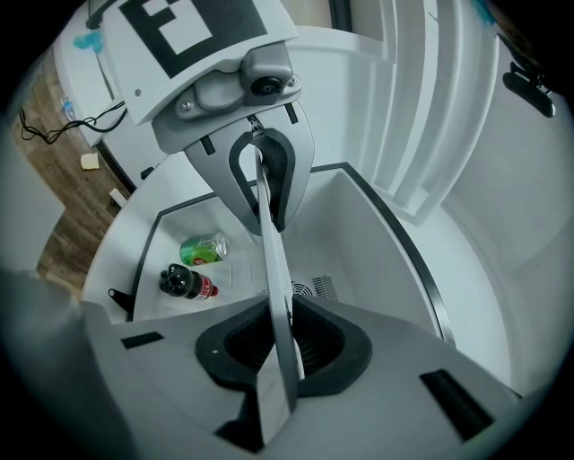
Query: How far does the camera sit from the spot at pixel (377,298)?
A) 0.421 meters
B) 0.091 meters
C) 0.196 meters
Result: C)
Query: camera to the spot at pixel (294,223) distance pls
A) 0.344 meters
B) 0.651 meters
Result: A)
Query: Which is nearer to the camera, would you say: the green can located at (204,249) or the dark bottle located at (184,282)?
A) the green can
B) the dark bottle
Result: B)
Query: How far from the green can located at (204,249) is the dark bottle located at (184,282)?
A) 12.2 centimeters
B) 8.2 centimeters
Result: B)
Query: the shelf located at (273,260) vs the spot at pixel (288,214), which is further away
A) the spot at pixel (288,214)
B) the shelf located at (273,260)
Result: A)
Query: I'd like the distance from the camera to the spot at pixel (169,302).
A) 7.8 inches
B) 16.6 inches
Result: A)
